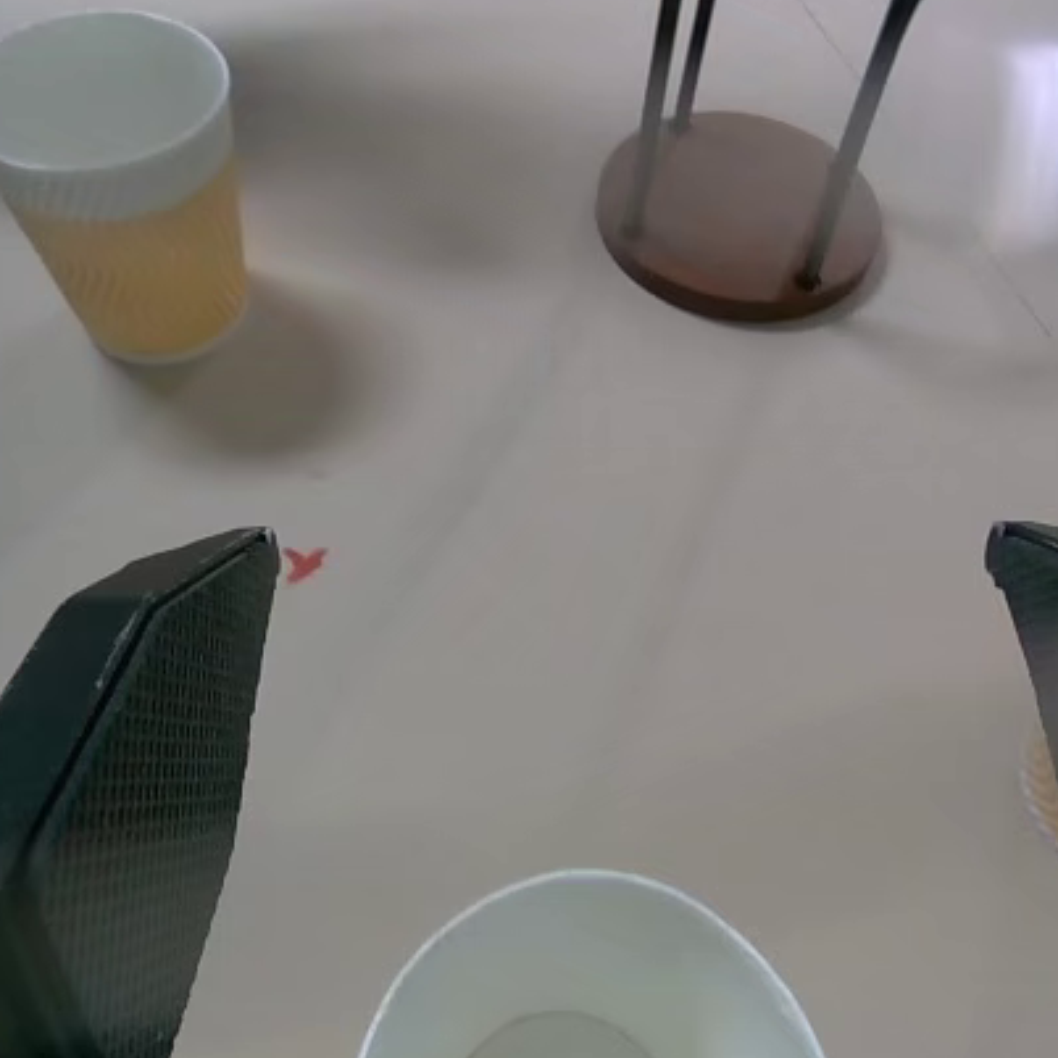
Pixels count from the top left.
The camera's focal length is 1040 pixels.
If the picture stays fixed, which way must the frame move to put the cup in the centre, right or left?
Left.

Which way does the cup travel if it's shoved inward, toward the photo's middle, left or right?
Right.

